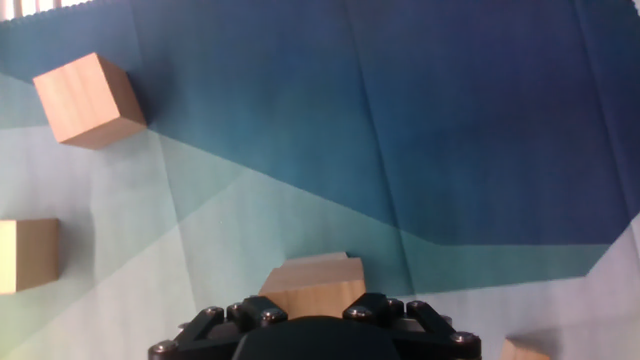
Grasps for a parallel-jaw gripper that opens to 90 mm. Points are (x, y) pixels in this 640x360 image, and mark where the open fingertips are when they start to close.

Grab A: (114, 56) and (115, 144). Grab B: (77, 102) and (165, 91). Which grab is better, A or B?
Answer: A

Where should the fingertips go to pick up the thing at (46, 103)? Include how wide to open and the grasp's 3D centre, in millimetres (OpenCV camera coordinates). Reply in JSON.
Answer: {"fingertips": [[71, 148], [122, 63]], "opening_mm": 90, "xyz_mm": [-206, -64, 414]}

